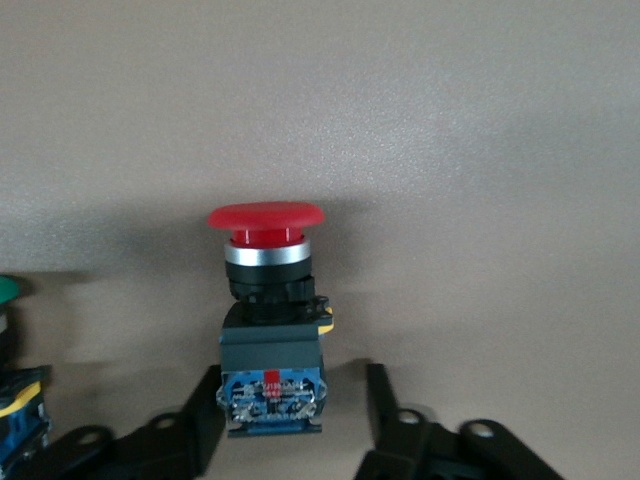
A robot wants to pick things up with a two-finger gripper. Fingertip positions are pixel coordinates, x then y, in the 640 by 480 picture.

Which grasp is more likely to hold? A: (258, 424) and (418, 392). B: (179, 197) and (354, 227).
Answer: B

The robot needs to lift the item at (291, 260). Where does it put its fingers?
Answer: [[199, 315], [358, 300]]

